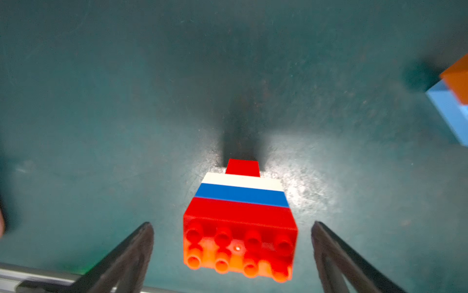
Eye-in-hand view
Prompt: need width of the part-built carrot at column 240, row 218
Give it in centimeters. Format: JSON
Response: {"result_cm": 6.2}

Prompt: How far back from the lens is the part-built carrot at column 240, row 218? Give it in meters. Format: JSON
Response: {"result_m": 0.091}

